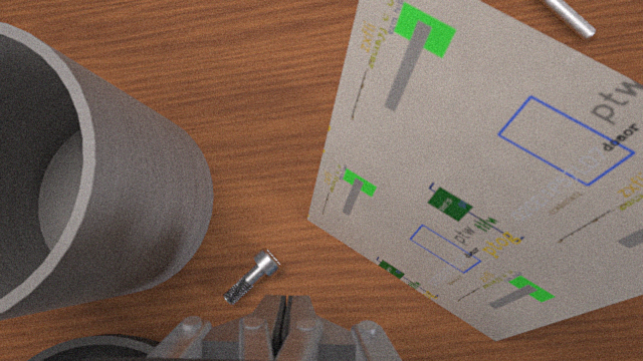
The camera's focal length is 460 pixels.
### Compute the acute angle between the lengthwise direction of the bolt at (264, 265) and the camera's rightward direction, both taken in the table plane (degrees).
43

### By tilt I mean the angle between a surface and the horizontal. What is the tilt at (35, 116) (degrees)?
90

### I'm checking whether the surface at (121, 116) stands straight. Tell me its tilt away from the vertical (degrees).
0

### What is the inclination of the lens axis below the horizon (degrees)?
80

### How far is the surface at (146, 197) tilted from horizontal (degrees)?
90

